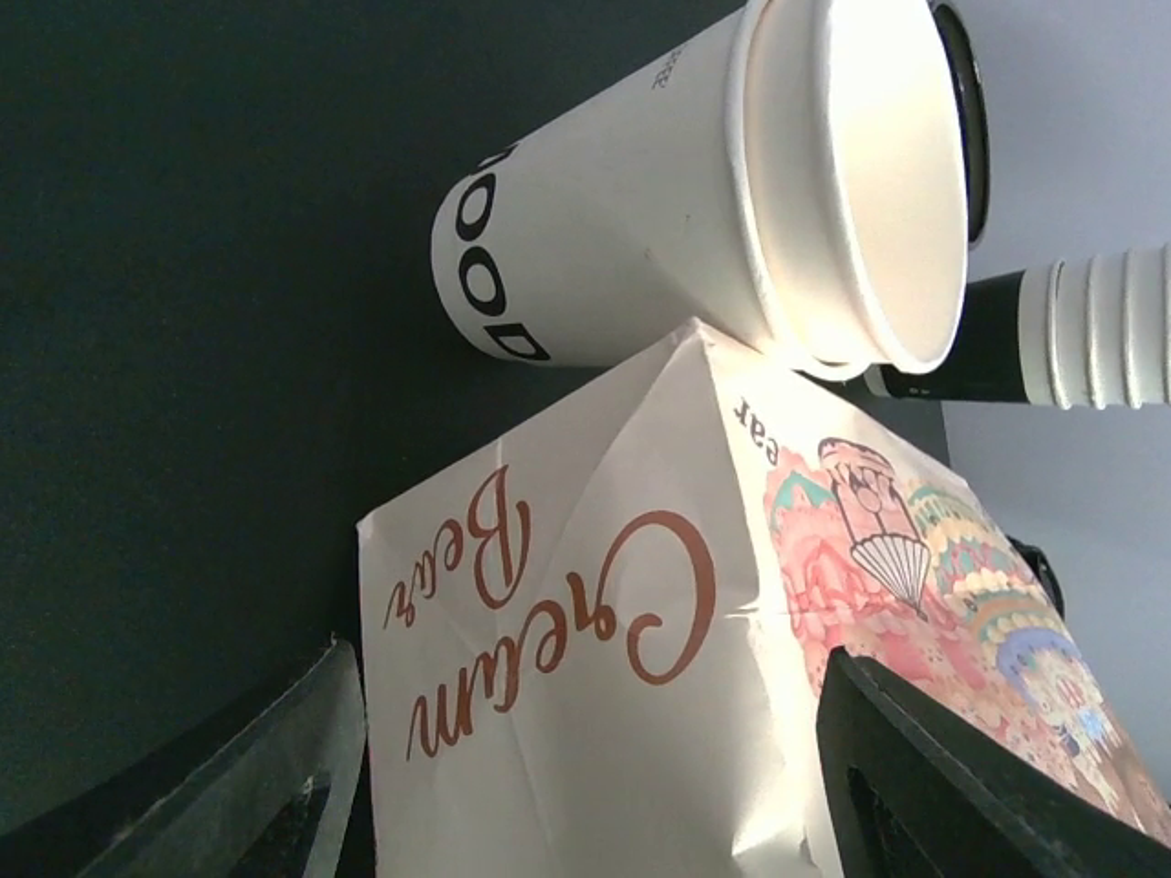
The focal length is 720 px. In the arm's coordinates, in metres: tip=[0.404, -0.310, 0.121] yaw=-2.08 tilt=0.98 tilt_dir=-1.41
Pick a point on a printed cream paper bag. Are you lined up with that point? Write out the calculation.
Printed cream paper bag: at (608, 604)
Spot straight below the gripper: (240, 610)
Offset right in the picture: about 0.022 m
Offset up in the picture: about 0.008 m
Picture right, in the arm's axes = (cos(yaw), sin(yaw)) = (cos(-2.08), sin(-2.08)) = (-0.487, -0.873)
Picture up, in the arm's axes = (-sin(yaw), cos(yaw)) = (0.873, -0.487)
Move = offset right * picture right + offset up * picture up = 0.022 * (-0.487, -0.873) + 0.008 * (0.873, -0.487) = (-0.004, -0.023) m
Target = tip + move = (0.404, -0.310) + (-0.004, -0.023) = (0.400, -0.333) m
Length of the move = sqrt((-0.004)^2 + (-0.023)^2) = 0.023 m
Lined up (within 0.02 m)? 0.023 >= 0.02, so no
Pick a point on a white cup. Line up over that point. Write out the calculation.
White cup: at (762, 187)
Spot straight below the gripper: (240, 610)
Offset right in the picture: about 0.038 m
Offset up in the picture: about 0.082 m
Picture right, in the arm's axes = (cos(yaw), sin(yaw)) = (cos(-2.08), sin(-2.08)) = (-0.487, -0.873)
Picture up, in the arm's axes = (-sin(yaw), cos(yaw)) = (0.873, -0.487)
Move = offset right * picture right + offset up * picture up = 0.038 * (-0.487, -0.873) + 0.082 * (0.873, -0.487) = (0.053, -0.073) m
Target = tip + move = (0.404, -0.310) + (0.053, -0.073) = (0.457, -0.383) m
Length of the move = sqrt(0.053^2 + (-0.073)^2) = 0.090 m
Lined up already (within 0.02 m)? 0.090 >= 0.02, so no
